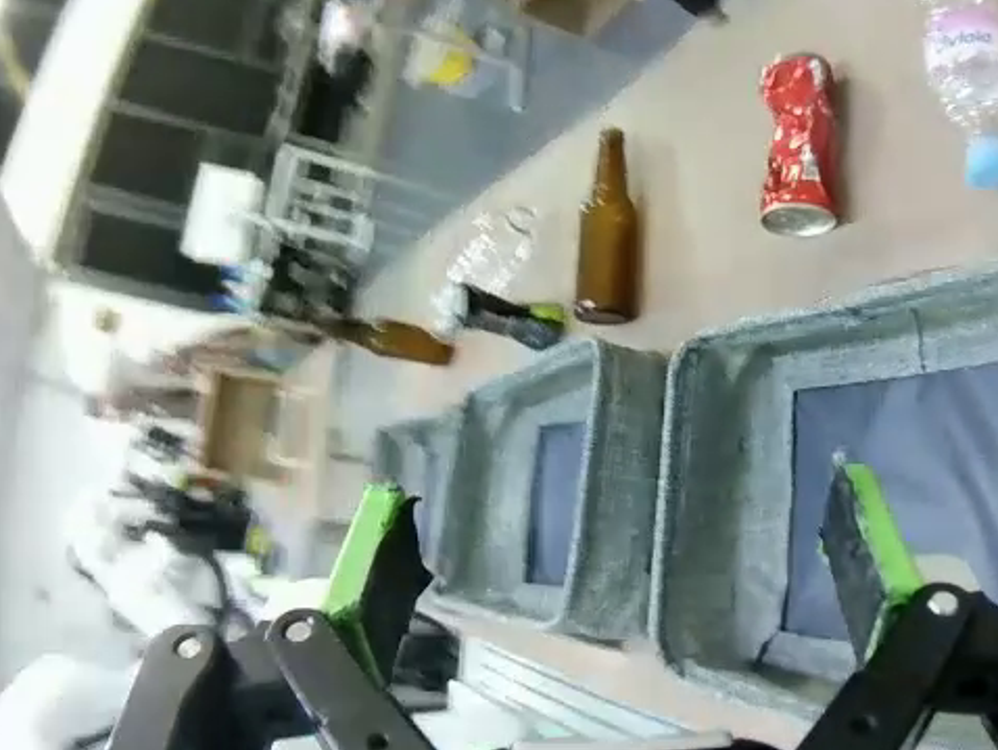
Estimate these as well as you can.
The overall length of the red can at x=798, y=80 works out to 129 millimeters.
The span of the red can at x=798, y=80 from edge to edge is 46 millimeters.
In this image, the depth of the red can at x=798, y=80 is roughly 506 millimeters.
